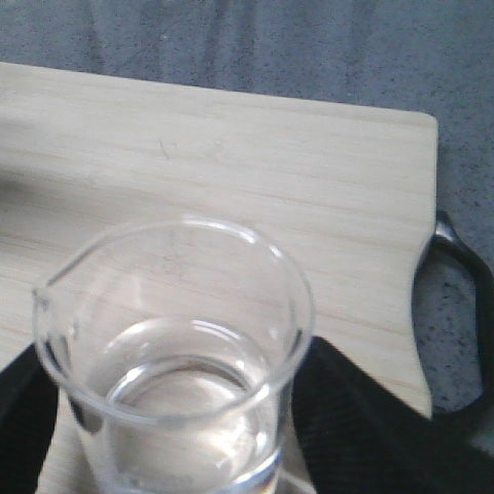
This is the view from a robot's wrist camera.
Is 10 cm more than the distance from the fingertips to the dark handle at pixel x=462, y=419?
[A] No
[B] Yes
[B] Yes
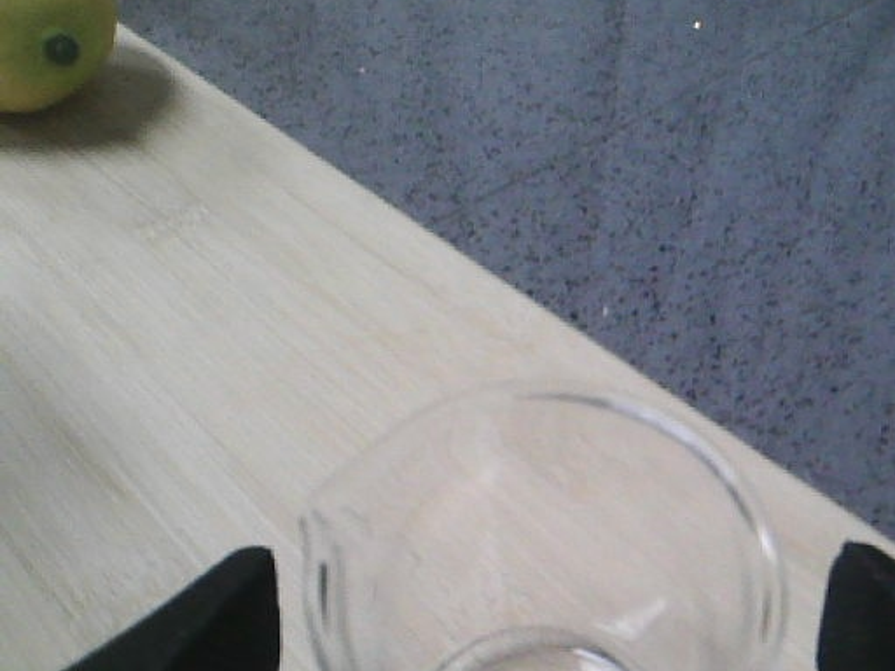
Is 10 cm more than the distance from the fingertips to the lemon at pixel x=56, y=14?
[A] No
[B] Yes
[A] No
